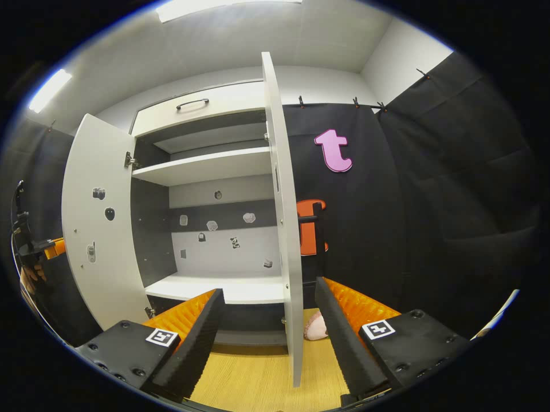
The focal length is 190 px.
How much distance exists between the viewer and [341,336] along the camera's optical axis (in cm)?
7.0

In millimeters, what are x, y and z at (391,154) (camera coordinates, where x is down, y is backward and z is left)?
(-337, -865, -674)

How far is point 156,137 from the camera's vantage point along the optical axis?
19.00 inches

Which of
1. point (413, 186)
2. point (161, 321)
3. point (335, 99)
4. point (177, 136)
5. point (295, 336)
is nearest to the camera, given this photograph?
point (161, 321)

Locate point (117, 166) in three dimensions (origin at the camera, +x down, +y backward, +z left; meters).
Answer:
(-0.130, -0.357, 0.432)

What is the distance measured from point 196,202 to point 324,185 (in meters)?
0.61

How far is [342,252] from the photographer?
848mm

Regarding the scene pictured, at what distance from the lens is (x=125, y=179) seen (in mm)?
398

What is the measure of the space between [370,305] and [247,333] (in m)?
0.61

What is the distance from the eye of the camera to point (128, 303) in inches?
11.96

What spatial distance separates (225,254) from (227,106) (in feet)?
2.07

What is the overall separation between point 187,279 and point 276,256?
1.218 feet

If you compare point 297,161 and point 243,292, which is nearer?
point 243,292

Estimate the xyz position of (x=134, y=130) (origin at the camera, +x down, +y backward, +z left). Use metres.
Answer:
(-0.293, -0.428, 0.463)

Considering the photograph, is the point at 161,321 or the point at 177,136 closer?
the point at 161,321

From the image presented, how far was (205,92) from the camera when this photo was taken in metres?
0.45

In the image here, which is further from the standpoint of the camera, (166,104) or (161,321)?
(166,104)

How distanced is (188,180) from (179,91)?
1338mm

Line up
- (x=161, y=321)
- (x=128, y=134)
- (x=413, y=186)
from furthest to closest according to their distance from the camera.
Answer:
1. (x=413, y=186)
2. (x=128, y=134)
3. (x=161, y=321)

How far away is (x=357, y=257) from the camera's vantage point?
32.93 inches

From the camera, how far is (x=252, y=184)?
29.00 inches

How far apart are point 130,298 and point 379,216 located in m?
1.09

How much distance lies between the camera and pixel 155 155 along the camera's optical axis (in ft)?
1.89
